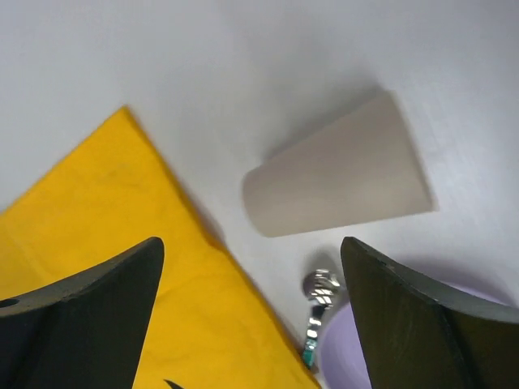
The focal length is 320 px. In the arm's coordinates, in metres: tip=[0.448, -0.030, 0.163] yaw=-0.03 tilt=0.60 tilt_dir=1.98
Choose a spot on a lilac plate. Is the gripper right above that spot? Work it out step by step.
Lilac plate: pixel (341, 362)
Spot straight below the gripper: (299, 168)
Offset right in the image ≈ 0.057 m
Offset up in the image ≈ -0.205 m
Image right, in the arm's axes = (cos(yaw), sin(yaw)) = (cos(-0.03), sin(-0.03)) = (1.000, -0.030)
Image up, in the arm's axes = (-sin(yaw), cos(yaw)) = (0.030, 1.000)
Move = offset right × image right + offset up × image up = 0.057 × (1.000, -0.030) + (-0.205) × (0.030, 1.000) = (0.051, -0.207) m
Goal = tip + move = (0.448, -0.030) + (0.051, -0.207) = (0.499, -0.237) m
Length of the move = √(0.051² + (-0.207)²) = 0.213 m
Lined up (within 0.02 m)? 0.213 ≥ 0.02, so no
